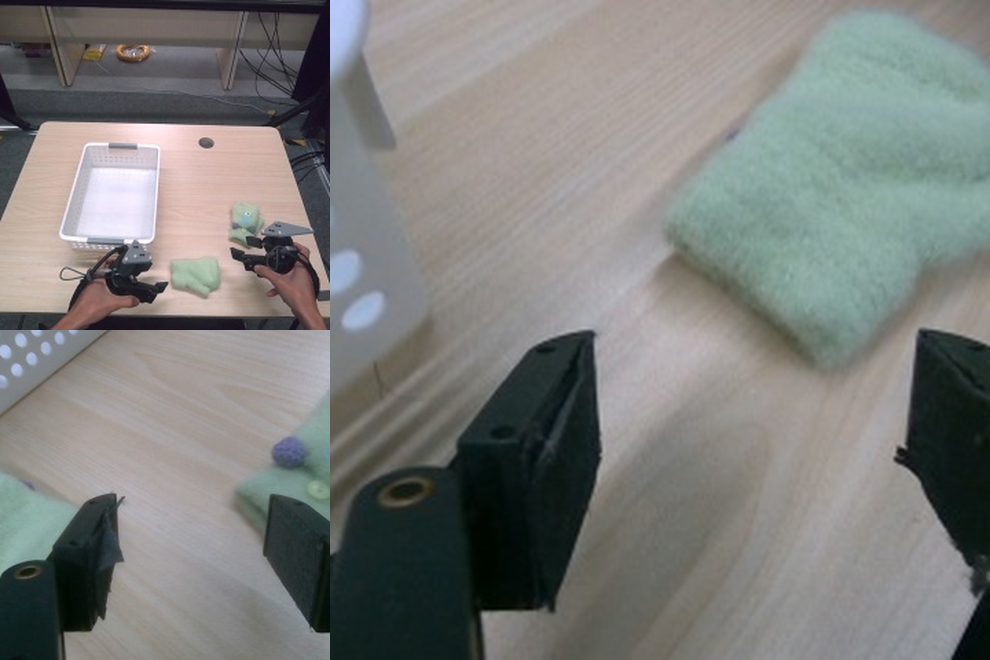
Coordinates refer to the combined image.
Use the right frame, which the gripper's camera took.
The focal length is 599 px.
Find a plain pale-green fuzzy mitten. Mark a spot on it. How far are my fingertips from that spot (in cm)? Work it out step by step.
Where the fingertips would meet: pixel (760, 369), depth ≈ 11.4 cm
Plain pale-green fuzzy mitten: pixel (856, 177), depth ≈ 15.2 cm
Ahead = object depth − fingertip depth = 15.2 − 11.4 = 3.8 cm
Right of the fingertips ≈ 2.8 cm
Down from the fingertips ≈ -4.6 cm
Distance = √(ahead² + right² + down²) = √(3.8² + 2.8² + (-4.6)²) = 6.6 cm
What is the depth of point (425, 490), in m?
0.065
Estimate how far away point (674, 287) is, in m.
0.156
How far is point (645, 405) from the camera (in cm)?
14.1
